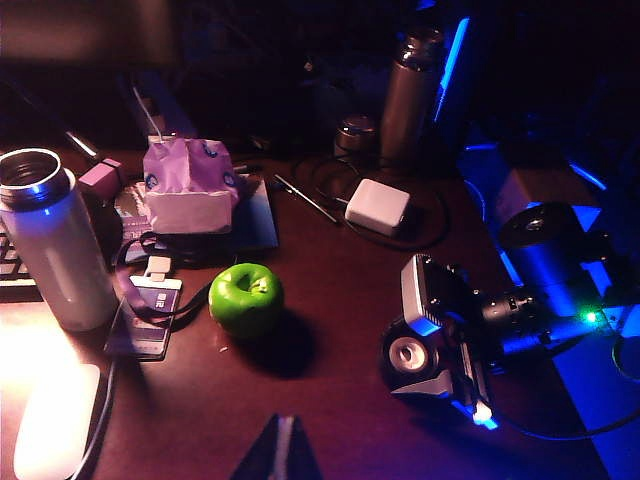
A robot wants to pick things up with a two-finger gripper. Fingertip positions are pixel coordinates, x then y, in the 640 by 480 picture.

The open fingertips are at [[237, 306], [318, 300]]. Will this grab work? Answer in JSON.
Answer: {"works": false, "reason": "finger_hits_object"}

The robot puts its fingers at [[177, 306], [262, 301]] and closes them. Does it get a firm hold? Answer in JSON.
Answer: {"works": false, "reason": "finger_hits_object"}

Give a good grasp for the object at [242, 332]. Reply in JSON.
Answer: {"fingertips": [[204, 305], [288, 299]]}

